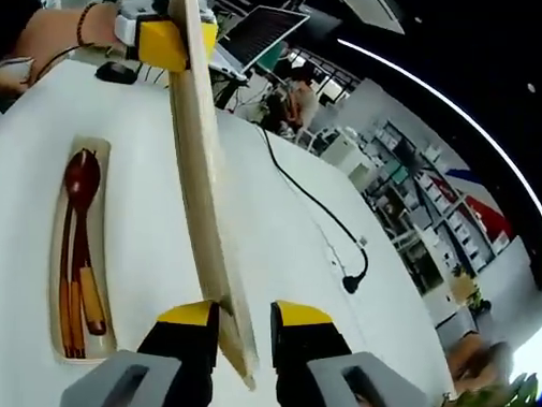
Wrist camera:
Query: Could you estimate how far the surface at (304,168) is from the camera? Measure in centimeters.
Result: Approx. 71cm
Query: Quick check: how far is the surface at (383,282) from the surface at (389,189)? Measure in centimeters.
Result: Approx. 438cm
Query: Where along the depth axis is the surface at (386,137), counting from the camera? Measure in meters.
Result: Approx. 4.59m
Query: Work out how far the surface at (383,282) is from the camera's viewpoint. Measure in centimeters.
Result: Approx. 54cm
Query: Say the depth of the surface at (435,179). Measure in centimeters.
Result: Approx. 383cm
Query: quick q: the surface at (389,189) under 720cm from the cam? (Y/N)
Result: Y
